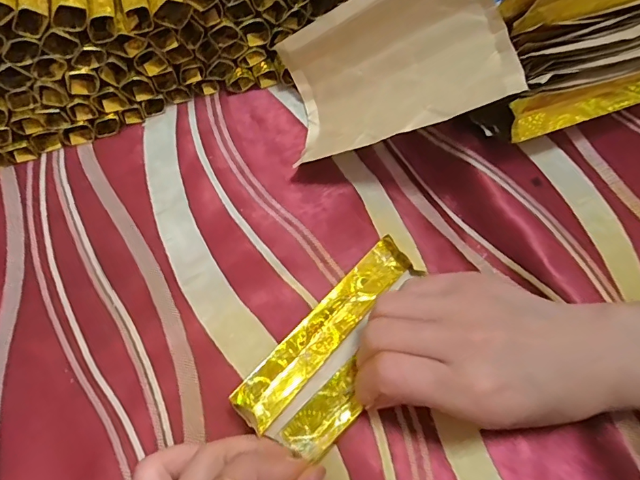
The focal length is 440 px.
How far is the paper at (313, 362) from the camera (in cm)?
25.3
